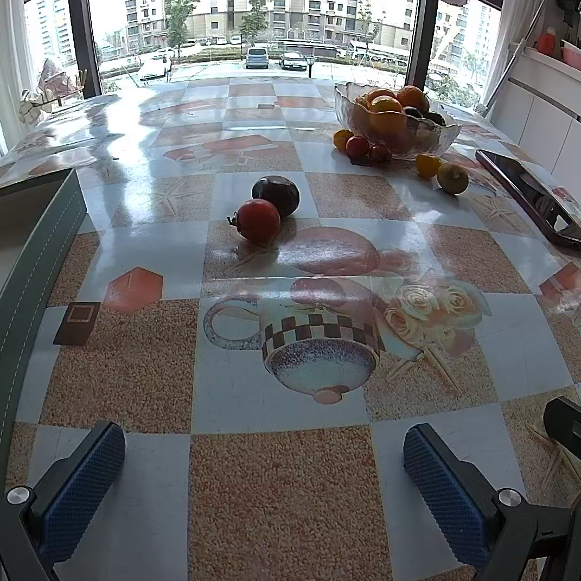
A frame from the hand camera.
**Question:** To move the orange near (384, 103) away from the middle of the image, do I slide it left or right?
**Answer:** right

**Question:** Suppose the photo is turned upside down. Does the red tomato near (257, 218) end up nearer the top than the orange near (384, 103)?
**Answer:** yes

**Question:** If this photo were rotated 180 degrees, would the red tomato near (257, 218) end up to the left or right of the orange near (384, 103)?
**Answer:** right

